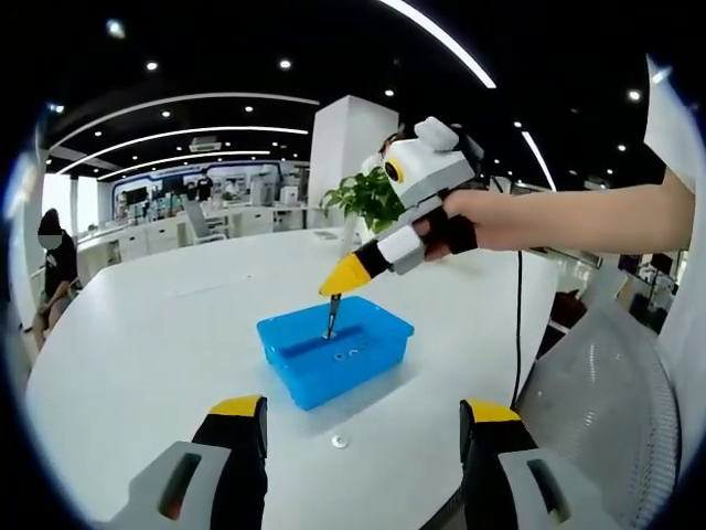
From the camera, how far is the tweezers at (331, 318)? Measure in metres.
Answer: It's about 0.23 metres away.
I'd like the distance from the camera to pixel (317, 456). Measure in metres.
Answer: Around 0.17 metres.
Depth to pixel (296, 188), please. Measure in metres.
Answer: 3.18 metres or so.
